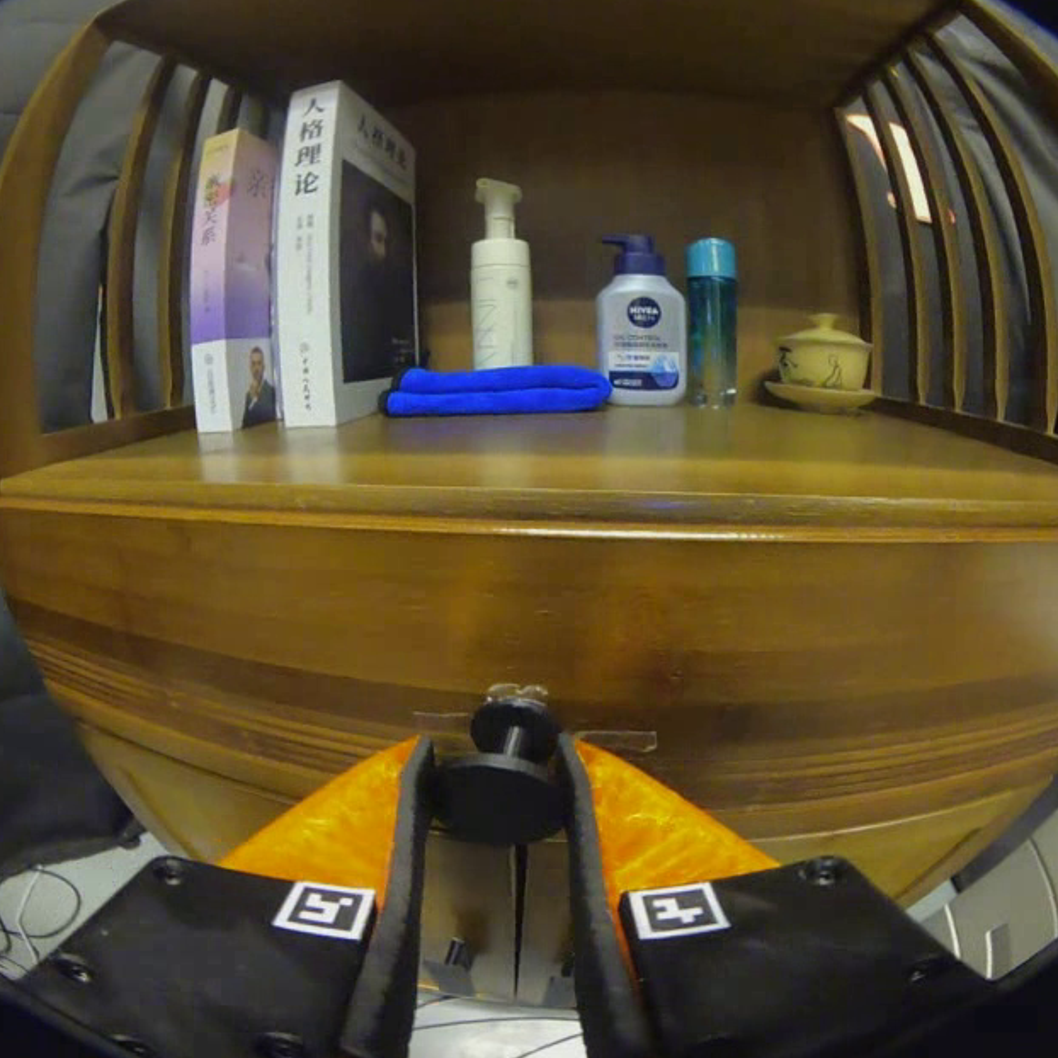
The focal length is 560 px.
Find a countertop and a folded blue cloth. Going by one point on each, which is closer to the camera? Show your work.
Countertop: at (579, 468), depth ≈ 17.4 cm
Folded blue cloth: at (497, 388), depth ≈ 32.7 cm
Comparison: 17.4 < 32.7
Closer to the camera: countertop
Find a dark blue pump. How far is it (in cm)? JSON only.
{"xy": [642, 324], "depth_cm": 34.3}
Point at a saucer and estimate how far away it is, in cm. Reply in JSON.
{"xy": [824, 400], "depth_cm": 34.9}
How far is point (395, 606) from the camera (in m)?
0.154
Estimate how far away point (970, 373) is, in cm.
26.3
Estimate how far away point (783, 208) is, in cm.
38.7
